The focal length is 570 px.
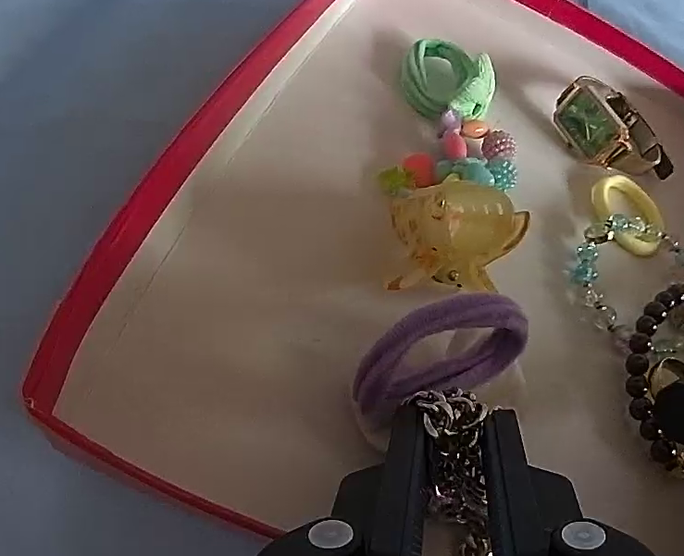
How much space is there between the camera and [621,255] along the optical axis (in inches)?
7.79

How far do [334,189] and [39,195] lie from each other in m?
0.100

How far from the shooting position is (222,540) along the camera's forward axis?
12.0 centimetres

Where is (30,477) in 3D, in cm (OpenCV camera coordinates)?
(-8.0, 4.8, 12.1)

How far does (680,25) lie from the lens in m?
0.356

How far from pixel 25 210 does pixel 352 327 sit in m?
0.115

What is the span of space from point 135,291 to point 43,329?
1.33 inches

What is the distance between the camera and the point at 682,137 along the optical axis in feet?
0.867

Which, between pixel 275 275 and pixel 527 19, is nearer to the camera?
pixel 275 275

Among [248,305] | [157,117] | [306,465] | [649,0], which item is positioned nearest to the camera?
[306,465]

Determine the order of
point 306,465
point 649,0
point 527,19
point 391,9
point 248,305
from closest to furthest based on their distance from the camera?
1. point 306,465
2. point 248,305
3. point 391,9
4. point 527,19
5. point 649,0

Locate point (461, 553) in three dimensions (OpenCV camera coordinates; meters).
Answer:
(0.026, 0.066, 0.123)

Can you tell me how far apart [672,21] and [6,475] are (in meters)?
0.478

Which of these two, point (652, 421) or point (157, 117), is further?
point (157, 117)

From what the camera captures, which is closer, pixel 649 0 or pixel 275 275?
pixel 275 275

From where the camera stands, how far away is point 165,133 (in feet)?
0.637

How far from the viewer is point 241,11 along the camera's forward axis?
0.250 metres

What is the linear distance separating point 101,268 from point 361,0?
0.196m

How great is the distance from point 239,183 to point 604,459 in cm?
13.7

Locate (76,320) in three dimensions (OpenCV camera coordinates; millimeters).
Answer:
(-57, 9, 112)

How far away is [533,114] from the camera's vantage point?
23.8 centimetres

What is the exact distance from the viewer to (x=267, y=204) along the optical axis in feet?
0.556

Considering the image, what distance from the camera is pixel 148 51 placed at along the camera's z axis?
222 millimetres
